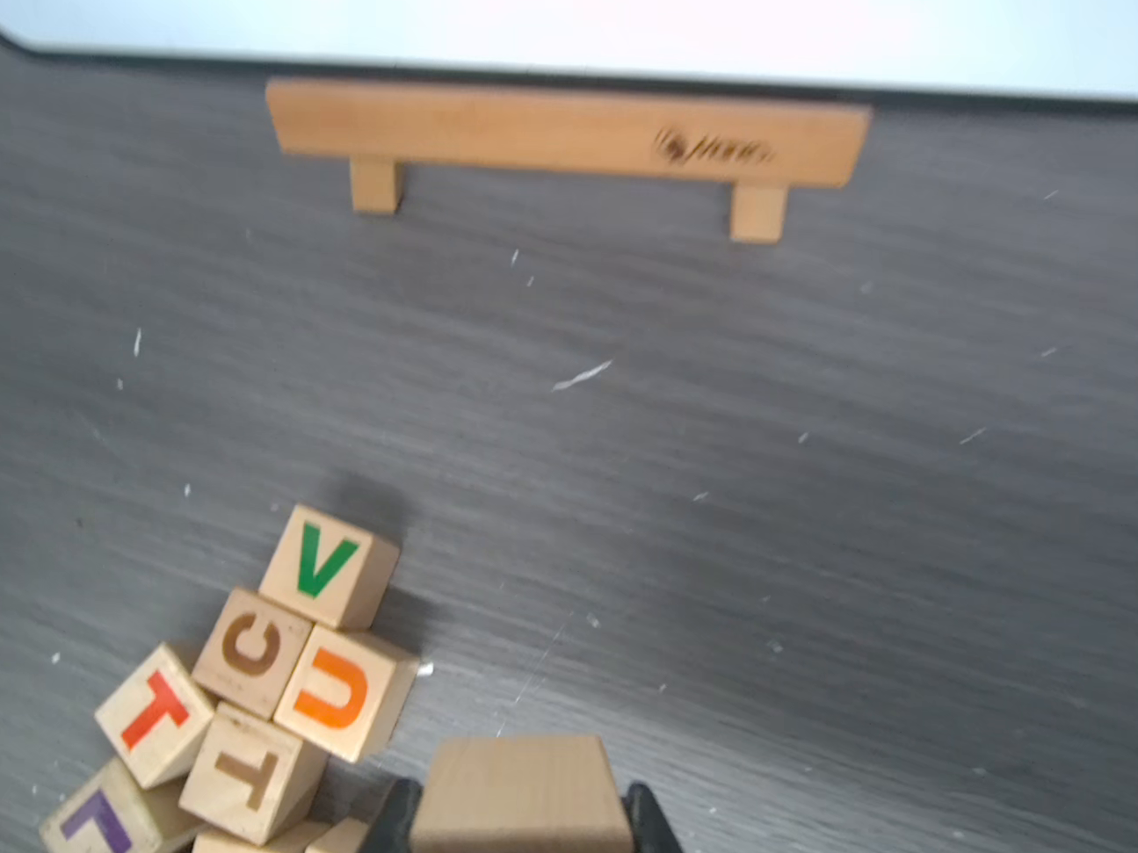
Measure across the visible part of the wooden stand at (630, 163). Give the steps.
Physical size ≈ 19.1 cm
Opposite edges: (279, 142), (849, 177)
Size in pixels = √((849 - 279)² + (177 - 142)²) = 571 px
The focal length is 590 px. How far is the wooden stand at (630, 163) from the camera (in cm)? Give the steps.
Depth = focal length · physical size / size in pixels = 590 · 19.1 / 571 = 19.7 cm
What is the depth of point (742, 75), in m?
0.188
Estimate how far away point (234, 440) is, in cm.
23.4
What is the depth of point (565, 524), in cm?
21.3
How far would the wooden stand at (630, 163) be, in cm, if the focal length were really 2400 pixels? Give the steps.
Depth = focal length · physical size / size in pixels = 2400 · 19.1 / 571 = 80.3 cm
